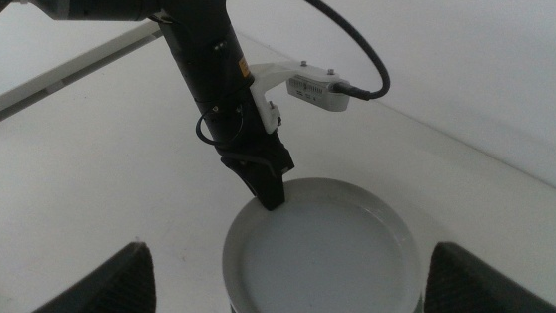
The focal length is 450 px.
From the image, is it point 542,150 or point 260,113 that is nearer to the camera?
point 260,113

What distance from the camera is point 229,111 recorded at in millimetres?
384

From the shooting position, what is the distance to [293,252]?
46.5 centimetres

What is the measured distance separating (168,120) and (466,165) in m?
0.414

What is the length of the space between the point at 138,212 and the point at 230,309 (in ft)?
0.563

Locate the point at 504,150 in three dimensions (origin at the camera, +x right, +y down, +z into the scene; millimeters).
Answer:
(284, -8, 577)

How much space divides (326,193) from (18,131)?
0.457 metres

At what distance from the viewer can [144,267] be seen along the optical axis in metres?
0.107

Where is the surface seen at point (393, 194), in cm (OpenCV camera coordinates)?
(14.2, 4.7, 56.0)

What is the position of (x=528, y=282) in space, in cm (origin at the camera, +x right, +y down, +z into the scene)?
(26.1, 13.2, 48.0)

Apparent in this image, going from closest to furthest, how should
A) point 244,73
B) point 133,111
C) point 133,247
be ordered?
point 133,247, point 244,73, point 133,111

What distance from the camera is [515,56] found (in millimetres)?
496

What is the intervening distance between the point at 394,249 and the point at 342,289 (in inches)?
2.87

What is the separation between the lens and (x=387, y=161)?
0.599 meters

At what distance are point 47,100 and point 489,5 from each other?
61.8 centimetres

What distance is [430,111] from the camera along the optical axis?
62.2 centimetres

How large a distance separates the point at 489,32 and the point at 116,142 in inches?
19.13

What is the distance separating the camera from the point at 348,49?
662 mm

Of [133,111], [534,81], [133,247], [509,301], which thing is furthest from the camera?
[133,111]

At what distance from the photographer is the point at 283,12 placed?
2.349ft

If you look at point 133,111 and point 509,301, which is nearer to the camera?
point 509,301

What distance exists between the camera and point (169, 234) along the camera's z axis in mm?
521

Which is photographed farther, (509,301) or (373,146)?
(373,146)
